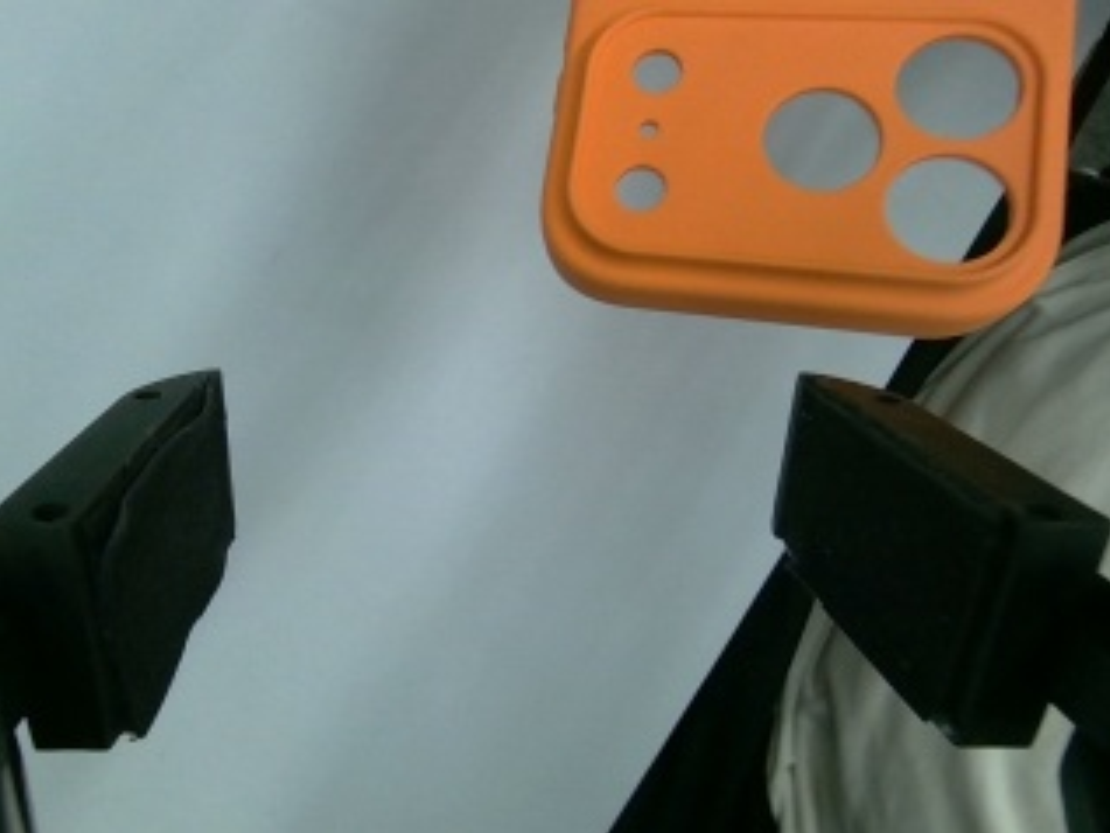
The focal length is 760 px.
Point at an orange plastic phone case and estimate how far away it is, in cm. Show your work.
Pixel: (765, 250)
Edge pixels: (547, 168), (1062, 168)
Size in pixels = 1062 - 547 = 515 px
True size: about 7.3 cm
Distance = focal length * true size / size in pixels = 760 * 7.3 / 515 = 10.8 cm
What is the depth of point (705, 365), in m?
0.264
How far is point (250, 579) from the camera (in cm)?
23.6
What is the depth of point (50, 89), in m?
0.224
